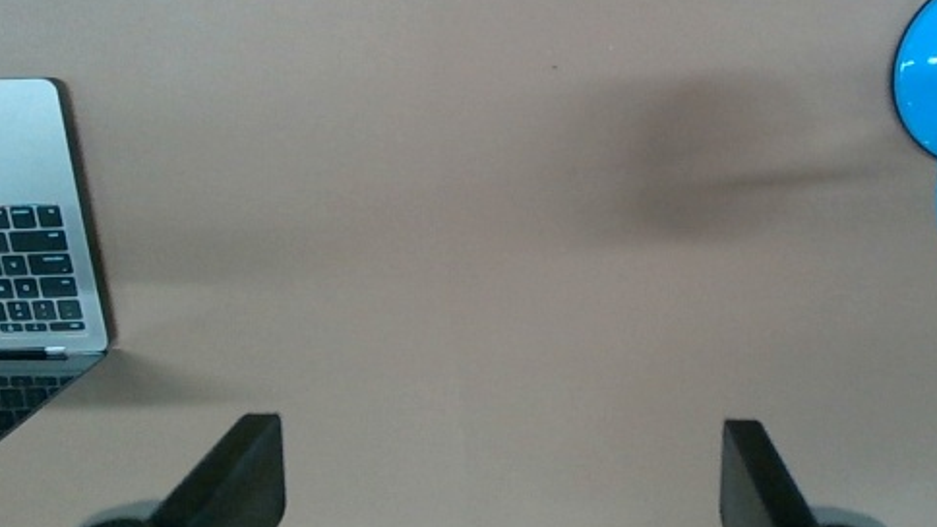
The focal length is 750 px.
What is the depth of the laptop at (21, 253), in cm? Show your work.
Real span: about 23.2 cm
Edge pixels: (21, 80), (21, 421)
Span in pixels = 421 - 80 = 341 px
Distance from the camera = focal length * real span / span in pixels = 750 * 23.2 / 341 = 51.0 cm
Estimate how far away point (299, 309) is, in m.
0.571
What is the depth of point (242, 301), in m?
0.569
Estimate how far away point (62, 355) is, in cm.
57.1
